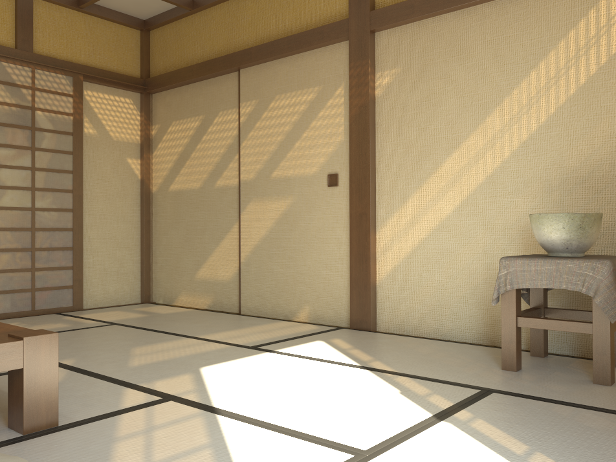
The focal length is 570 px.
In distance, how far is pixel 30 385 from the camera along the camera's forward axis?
6.77 feet

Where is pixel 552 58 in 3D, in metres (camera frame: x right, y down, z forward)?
(1.48, -1.04, 3.48)

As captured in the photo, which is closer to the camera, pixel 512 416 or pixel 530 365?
pixel 512 416

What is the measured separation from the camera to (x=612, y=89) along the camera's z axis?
3.28 metres

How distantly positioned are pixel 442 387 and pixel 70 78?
14.8 ft

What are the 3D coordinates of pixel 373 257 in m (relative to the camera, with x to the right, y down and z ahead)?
(0.48, 0.20, 4.25)

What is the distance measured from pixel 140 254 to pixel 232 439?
438 centimetres

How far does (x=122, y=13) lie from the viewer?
585 cm

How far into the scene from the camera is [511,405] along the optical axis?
2.40m

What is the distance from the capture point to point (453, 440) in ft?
6.55

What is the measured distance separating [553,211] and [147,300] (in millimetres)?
4189

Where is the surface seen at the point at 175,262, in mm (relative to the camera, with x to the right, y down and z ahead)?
(-1365, 322, 5874)

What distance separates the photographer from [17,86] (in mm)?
5006

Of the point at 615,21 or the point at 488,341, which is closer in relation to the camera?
the point at 615,21

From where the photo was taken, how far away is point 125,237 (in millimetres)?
5941

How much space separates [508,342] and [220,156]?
3328 millimetres

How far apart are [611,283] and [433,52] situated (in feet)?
6.72

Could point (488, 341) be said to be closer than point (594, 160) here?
No

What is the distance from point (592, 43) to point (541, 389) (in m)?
2.03

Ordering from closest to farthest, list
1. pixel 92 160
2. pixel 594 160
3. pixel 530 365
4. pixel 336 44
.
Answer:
pixel 530 365
pixel 594 160
pixel 336 44
pixel 92 160

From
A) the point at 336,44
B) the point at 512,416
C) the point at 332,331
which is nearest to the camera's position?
the point at 512,416

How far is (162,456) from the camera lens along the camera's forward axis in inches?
72.8

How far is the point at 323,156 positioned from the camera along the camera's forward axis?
4.61 m
